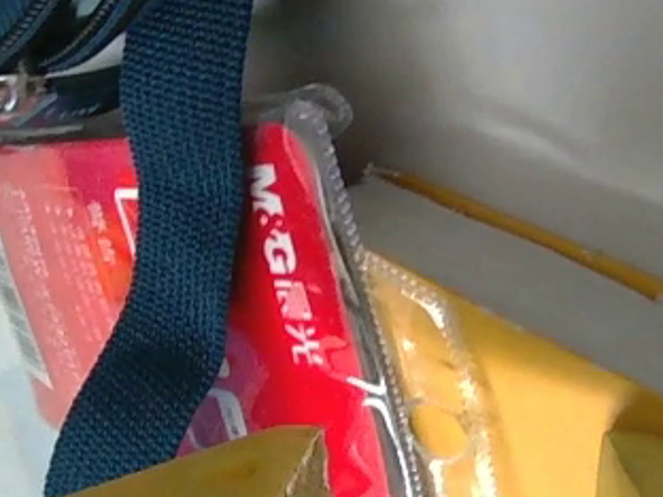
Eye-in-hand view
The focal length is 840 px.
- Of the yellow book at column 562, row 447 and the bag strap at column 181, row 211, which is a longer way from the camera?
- The bag strap.
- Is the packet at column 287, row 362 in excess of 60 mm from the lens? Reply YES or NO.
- YES.
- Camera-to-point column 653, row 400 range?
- 84 mm.
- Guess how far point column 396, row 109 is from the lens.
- 115 mm.
